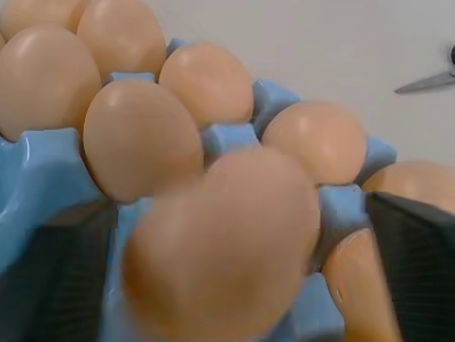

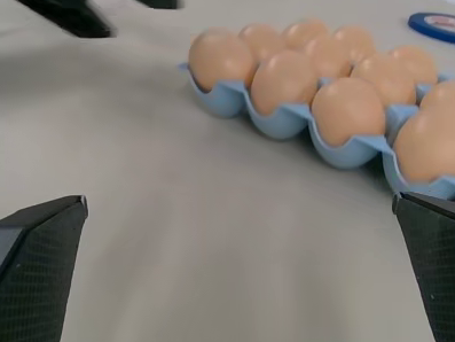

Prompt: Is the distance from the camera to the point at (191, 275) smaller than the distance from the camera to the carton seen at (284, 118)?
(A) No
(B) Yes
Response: B

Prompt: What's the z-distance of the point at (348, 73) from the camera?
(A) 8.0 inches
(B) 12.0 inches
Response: B

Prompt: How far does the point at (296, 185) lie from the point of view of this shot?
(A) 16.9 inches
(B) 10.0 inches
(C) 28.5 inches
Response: B

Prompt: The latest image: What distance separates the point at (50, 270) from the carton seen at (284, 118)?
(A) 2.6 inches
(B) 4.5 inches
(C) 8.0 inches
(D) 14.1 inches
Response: C

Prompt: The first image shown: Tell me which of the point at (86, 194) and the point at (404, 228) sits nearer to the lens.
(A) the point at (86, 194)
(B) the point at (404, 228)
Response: B

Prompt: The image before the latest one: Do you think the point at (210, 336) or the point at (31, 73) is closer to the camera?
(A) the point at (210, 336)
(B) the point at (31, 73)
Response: A

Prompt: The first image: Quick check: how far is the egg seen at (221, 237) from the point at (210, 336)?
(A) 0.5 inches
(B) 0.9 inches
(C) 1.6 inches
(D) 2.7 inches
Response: B

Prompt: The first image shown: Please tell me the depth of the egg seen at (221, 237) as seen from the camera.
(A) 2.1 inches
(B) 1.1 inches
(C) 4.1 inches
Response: C

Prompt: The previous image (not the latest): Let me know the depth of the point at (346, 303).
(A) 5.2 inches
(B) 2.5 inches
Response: A

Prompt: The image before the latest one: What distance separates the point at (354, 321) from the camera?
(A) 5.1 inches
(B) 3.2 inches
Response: A

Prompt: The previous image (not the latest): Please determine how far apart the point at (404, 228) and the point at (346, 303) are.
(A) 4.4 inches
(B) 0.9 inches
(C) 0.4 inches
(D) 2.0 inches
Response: D

